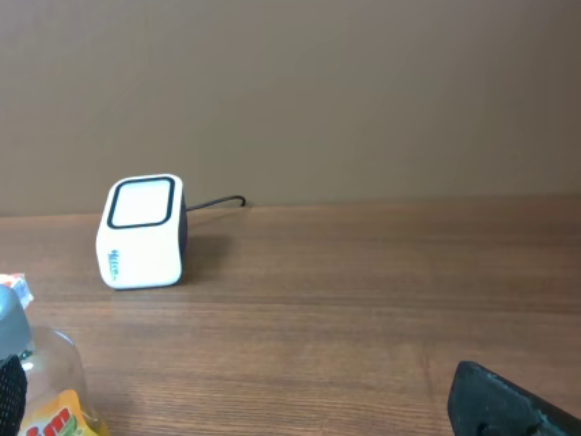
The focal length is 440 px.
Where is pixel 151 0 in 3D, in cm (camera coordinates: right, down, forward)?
(-17.0, -26.6, 52.1)

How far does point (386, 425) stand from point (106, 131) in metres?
0.51

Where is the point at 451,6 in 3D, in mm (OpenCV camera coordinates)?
(177, -236, 514)

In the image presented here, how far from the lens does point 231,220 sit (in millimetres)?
600

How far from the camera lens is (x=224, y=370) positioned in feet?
1.15

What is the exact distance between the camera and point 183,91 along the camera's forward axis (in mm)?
570

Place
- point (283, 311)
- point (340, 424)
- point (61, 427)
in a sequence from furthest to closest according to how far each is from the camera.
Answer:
point (283, 311)
point (340, 424)
point (61, 427)

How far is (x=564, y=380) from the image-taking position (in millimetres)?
331

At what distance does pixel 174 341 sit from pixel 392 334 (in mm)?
189

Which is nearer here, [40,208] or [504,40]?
[504,40]

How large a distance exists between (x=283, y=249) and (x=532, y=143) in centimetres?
33.8

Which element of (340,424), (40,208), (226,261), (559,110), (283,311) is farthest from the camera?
(40,208)

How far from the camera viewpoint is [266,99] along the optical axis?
0.57 m

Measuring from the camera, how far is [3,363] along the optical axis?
0.08 meters

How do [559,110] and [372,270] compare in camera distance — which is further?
[559,110]

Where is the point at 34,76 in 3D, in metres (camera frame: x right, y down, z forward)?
(-0.353, -0.196, 0.568)

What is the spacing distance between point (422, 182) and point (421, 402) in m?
0.35

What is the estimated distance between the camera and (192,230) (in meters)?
0.58

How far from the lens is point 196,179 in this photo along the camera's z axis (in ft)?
2.06

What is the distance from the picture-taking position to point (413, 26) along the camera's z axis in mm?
524

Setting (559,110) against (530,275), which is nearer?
(530,275)

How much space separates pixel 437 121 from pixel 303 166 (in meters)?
0.18

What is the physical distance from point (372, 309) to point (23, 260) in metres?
0.44
